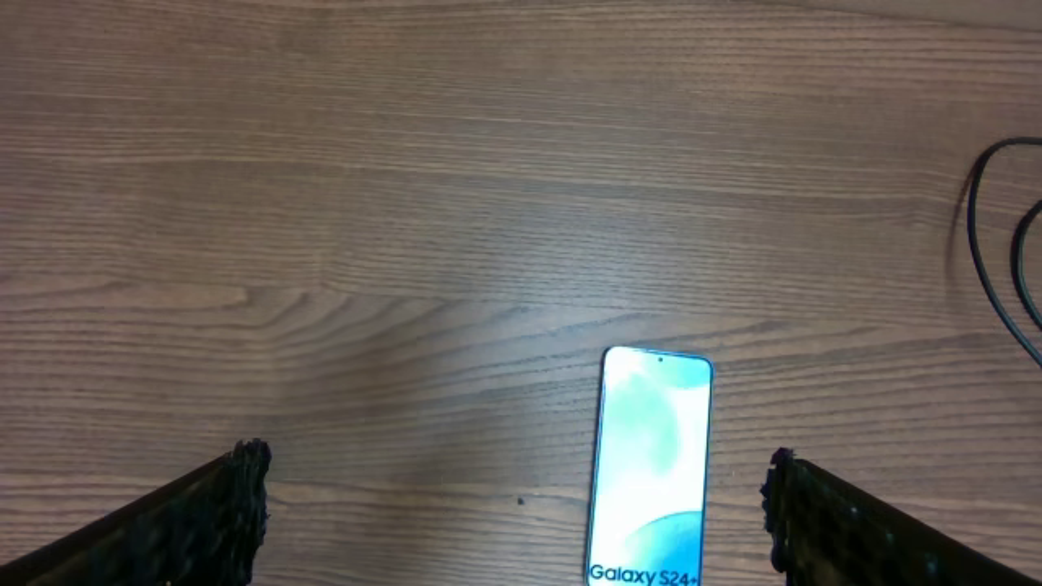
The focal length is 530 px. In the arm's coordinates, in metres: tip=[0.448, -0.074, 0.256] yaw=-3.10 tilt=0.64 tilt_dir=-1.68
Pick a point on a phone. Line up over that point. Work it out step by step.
Phone: at (656, 383)
Spot straight below the gripper: (477, 413)
Offset right in the image ≈ 0.119 m
Offset up in the image ≈ 0.021 m
Image right, in the arm's axes = (cos(yaw), sin(yaw)) = (cos(-3.10), sin(-3.10)) = (-0.999, -0.042)
Image up, in the arm's axes = (-sin(yaw), cos(yaw)) = (0.042, -0.999)
Move = offset right × image right + offset up × image up = 0.119 × (-0.999, -0.042) + 0.021 × (0.042, -0.999) = (-0.118, -0.026) m
Goal = tip + move = (0.448, -0.074) + (-0.118, -0.026) = (0.330, -0.100) m
Length of the move = √((-0.118)² + (-0.026)²) = 0.121 m
Lined up to begin with (within 0.02 m)? 0.121 ≥ 0.02, so no
